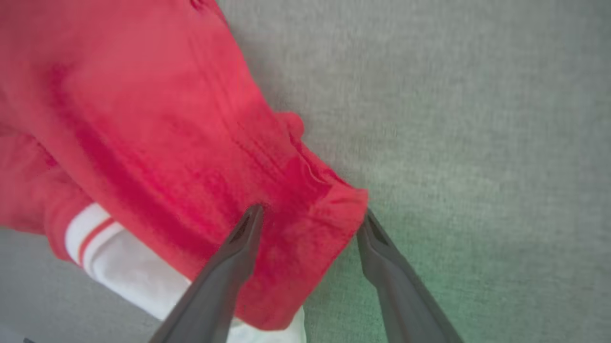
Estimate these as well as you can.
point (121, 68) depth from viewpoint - 12 centimetres.
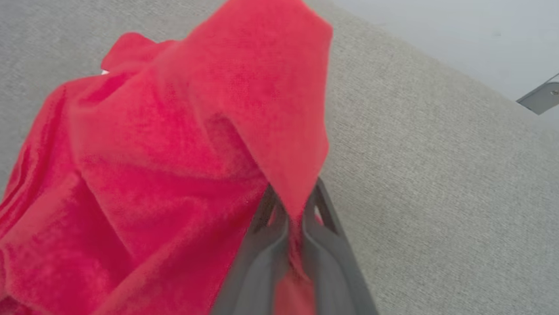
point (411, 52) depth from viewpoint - 32 centimetres.
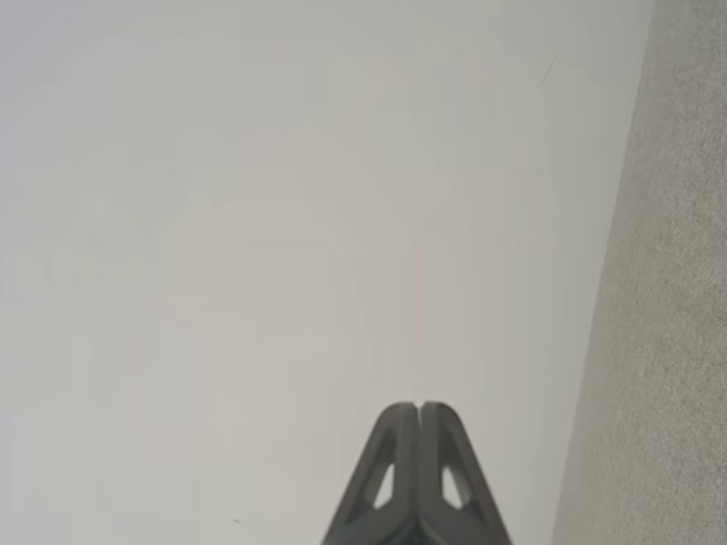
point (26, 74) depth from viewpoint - 50 centimetres.
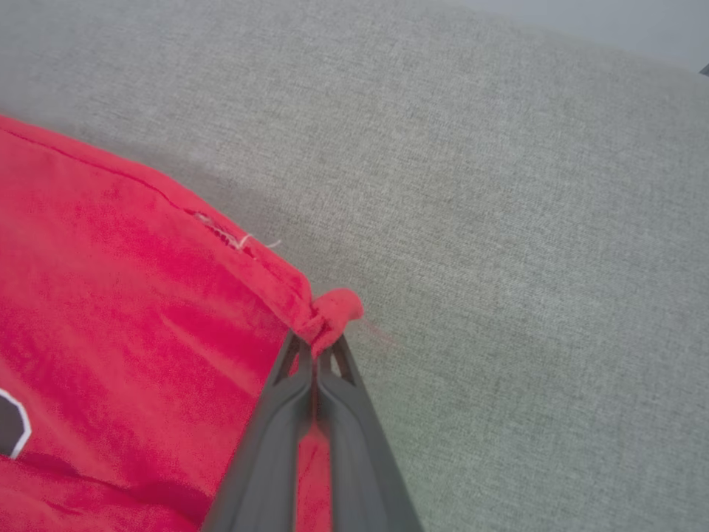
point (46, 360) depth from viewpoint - 14 centimetres.
